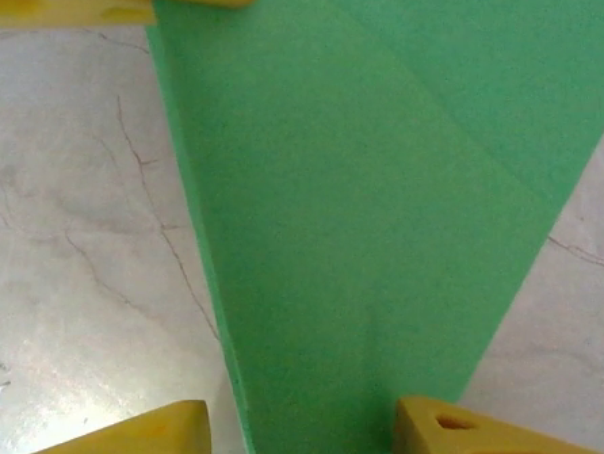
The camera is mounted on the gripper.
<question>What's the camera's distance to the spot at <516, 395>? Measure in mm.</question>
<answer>100 mm</answer>
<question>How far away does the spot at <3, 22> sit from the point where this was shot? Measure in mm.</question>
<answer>60 mm</answer>
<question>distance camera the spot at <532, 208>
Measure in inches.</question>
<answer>4.0 in</answer>
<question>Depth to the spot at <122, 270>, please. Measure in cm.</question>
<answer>11.0 cm</answer>
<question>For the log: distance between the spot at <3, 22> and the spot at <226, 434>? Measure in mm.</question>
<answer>81 mm</answer>
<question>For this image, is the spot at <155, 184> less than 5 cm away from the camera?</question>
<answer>No</answer>
